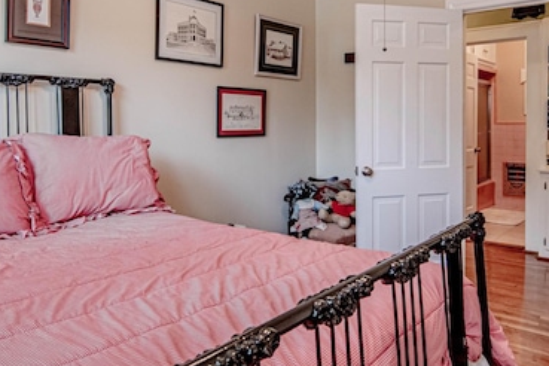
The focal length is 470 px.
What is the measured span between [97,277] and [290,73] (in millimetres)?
2874

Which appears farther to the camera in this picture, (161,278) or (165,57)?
(165,57)

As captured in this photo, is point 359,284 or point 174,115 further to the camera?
point 174,115

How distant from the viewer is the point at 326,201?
12.1 ft

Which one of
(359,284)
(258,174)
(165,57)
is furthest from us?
(258,174)

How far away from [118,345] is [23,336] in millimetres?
211

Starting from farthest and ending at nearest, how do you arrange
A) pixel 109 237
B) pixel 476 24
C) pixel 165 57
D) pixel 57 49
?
1. pixel 476 24
2. pixel 165 57
3. pixel 57 49
4. pixel 109 237

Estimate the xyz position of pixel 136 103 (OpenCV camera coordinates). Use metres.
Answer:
(-0.84, -0.49, 2.88)

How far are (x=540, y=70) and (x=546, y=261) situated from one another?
1834mm

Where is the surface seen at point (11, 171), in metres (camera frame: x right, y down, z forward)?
(-1.04, -0.05, 1.92)

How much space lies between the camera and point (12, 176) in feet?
6.28

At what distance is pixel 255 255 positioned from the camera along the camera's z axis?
1.64 metres

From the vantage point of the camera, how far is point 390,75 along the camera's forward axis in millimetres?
3282

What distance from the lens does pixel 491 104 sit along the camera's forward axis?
290 inches

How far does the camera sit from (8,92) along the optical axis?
2295 mm

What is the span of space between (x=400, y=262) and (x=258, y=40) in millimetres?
2829

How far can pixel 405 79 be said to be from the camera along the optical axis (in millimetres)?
3298

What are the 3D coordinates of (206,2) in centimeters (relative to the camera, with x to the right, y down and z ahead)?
(-47, -125, 319)

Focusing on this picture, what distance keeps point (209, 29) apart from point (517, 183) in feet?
18.9

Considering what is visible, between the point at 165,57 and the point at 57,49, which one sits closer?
the point at 57,49

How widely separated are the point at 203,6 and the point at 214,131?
860 mm

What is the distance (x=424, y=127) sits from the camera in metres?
3.35

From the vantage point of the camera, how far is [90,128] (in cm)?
263
